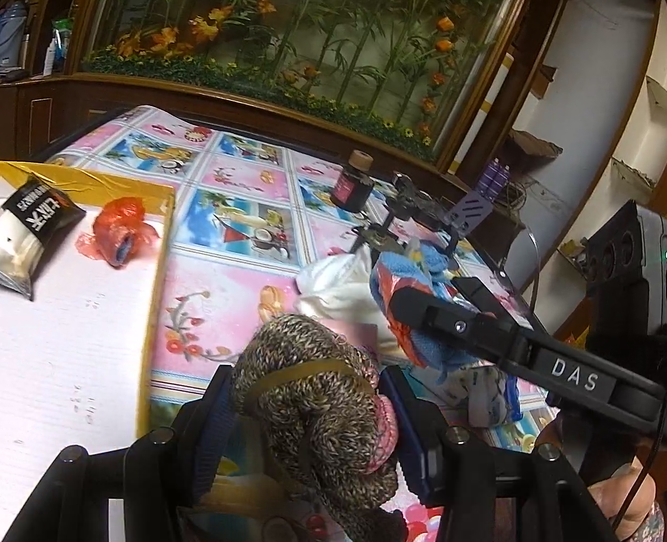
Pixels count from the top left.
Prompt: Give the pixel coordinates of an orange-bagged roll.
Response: [122, 231]

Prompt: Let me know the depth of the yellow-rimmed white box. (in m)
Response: 0.19

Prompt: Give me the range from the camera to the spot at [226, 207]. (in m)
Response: 0.37

